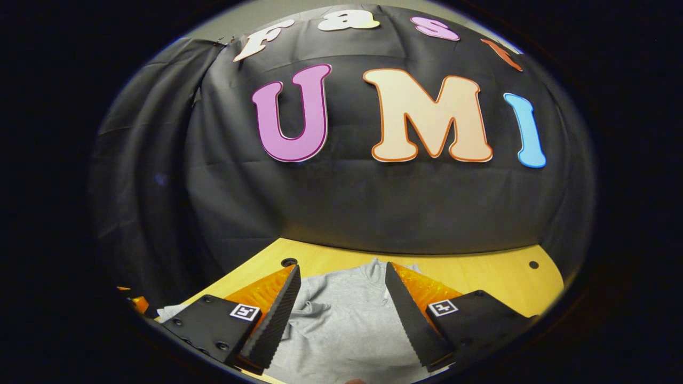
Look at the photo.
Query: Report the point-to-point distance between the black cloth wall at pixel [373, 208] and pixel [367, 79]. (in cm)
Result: ~43.6 centimeters
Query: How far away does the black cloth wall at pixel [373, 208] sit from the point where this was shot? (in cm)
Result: ~49.2 centimeters
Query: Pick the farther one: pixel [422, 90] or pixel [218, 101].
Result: pixel [218, 101]
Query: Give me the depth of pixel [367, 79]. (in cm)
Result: ~37.5 centimeters
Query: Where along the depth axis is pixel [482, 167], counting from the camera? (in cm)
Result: ~36.7 centimeters
